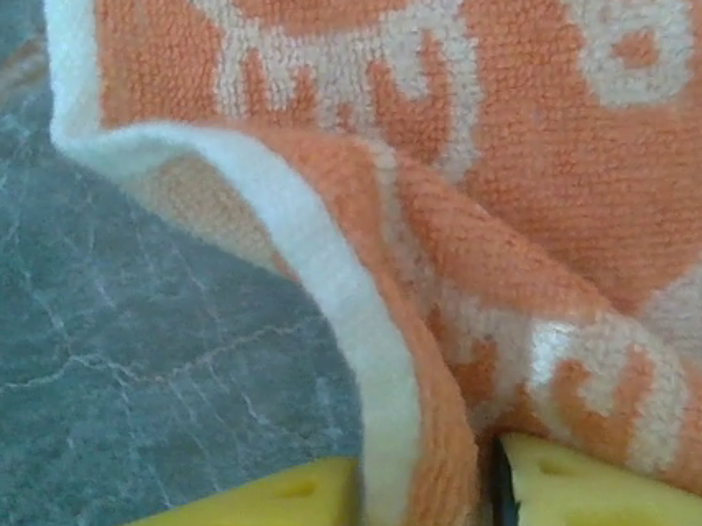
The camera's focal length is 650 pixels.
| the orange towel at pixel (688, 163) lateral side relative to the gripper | Right. |
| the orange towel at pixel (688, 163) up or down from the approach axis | Up. |
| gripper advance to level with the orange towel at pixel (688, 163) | 14 millimeters. |
